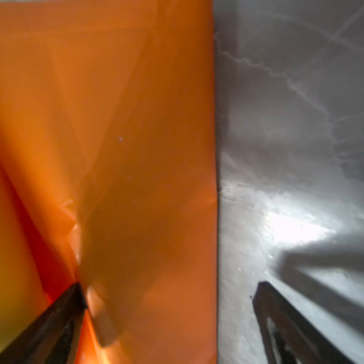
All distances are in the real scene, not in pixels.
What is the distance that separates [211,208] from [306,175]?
1.75 inches

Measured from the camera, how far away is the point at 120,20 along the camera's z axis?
0.063m

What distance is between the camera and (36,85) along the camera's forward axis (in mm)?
61

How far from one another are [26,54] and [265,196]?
0.326 feet

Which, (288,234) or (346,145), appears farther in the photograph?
(288,234)

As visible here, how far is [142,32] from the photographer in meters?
0.066

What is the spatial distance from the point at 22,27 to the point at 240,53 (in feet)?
0.242

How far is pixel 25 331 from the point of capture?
6.4cm

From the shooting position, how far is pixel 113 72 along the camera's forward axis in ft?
0.221

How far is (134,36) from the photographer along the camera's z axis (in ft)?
0.215

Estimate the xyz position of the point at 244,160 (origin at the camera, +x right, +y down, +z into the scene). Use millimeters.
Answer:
(27, -9, 92)

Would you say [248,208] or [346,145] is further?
[248,208]

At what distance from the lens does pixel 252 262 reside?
10.6 centimetres

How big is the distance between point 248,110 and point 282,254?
0.061 m

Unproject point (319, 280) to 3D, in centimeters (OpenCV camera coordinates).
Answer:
(5.5, 3.7, 8.7)

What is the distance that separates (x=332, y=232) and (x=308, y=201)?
0.042ft

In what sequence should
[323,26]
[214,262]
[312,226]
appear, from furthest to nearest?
[214,262] > [312,226] > [323,26]

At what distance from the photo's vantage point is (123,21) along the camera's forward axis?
6.3 centimetres

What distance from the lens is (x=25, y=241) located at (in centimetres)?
8.2

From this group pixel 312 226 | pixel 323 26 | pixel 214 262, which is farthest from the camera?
pixel 214 262

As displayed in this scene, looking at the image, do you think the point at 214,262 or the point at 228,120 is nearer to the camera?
the point at 228,120

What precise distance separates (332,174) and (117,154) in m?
0.076

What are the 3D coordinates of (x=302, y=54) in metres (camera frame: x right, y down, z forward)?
(0.039, -0.038, 0.067)
